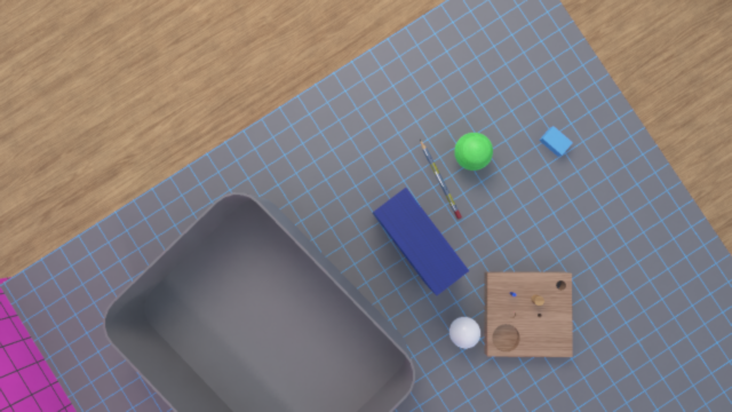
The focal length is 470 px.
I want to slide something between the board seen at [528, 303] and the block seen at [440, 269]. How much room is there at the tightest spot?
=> Approximately 49 millimeters.
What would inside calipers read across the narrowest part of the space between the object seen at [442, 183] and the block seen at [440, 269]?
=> Approximately 46 millimeters.
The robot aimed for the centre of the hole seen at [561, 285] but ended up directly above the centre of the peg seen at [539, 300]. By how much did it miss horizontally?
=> Approximately 44 millimeters.
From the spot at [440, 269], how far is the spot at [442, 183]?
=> Approximately 161 millimeters.
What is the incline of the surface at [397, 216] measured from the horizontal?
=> Approximately 0 deg.
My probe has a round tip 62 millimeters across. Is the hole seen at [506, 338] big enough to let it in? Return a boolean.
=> False
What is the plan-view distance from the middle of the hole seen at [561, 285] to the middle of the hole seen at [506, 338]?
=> Approximately 115 millimeters.
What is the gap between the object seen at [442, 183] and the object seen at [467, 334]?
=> Approximately 148 millimeters.
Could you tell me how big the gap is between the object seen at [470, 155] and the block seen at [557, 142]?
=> Approximately 84 millimeters.
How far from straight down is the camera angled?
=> Approximately 2 deg.
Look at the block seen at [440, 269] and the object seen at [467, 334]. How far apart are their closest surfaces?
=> Approximately 64 millimeters.
